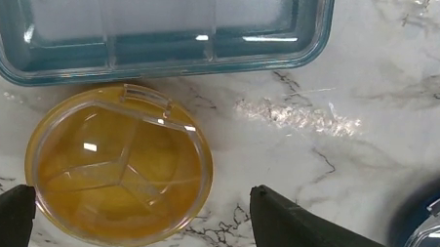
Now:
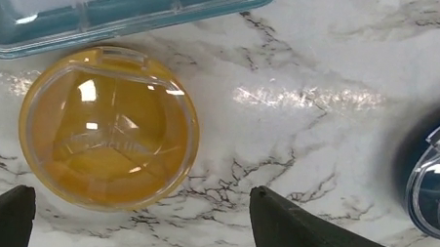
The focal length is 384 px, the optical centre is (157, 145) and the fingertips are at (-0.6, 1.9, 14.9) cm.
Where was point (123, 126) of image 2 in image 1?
[134, 163]
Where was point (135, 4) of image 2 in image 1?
[168, 48]
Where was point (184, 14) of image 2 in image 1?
[218, 65]
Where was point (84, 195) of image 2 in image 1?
[82, 226]
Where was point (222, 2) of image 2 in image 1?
[258, 59]
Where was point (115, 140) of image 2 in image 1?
[124, 176]
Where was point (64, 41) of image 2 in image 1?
[89, 76]
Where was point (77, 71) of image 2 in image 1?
[98, 107]
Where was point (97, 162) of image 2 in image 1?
[101, 195]
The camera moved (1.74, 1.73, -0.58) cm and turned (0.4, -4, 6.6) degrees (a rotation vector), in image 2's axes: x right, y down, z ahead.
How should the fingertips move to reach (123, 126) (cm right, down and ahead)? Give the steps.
In image 1: (134, 163)
Lens distortion: small
Without the rotation = (134, 163) rotated by (-0.4, 4, -6.6) degrees = (163, 167)
Disparity in y = 167 - 126 = 41 px
Pixels from centre = 167 - 145 = 22 px
Depth = (focal length * move down - pixels from centre * move ahead) / disparity = (384 * 1.73 - 22 * (-0.58)) / 41 = (664.32 - (-12.76)) / 41 = 677.08 / 41 = 16.5 cm
Right of the camera = (x - centre x) * depth / focal length = (123 - 157) * 16.5 / 384 = -1.5 cm
Down from the camera = (y - centre y) * depth / focal length = (126 - 145) * 16.5 / 384 = -0.8 cm
Offset = (right, down, depth) - fingertips = (-1.5, -0.8, 16.5) - (-0.6, 1.9, 14.9) = (-0.9, -2.7, 1.6) cm
Would the fingertips close on that exact spot? no
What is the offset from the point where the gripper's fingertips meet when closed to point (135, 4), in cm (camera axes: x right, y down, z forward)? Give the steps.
In image 1: (168, 48)
Lens distortion: small
Without the rotation = (168, 48) rotated by (-0.4, 4, -6.6) degrees = (184, 48)
Disparity in x = 184 - 135 = 49 px
Pixels from centre = 184 - 157 = 27 px
Depth = (focal length * move right - pixels from centre * move ahead) / disparity = (384 * 1.74 - 27 * (-0.58)) / 49 = (668.16 - (-15.66)) / 49 = 683.82 / 49 = 14.0 cm
Right of the camera = (x - centre x) * depth / focal length = (135 - 157) * 14.0 / 384 = -0.8 cm
Down from the camera = (y - centre y) * depth / focal length = (4 - 145) * 14.0 / 384 = -5.1 cm
Offset = (right, down, depth) - fingertips = (-0.8, -5.1, 14.0) - (-0.6, 1.9, 14.9) = (-0.2, -7.0, -0.9) cm
Would the fingertips close on that exact spot? no
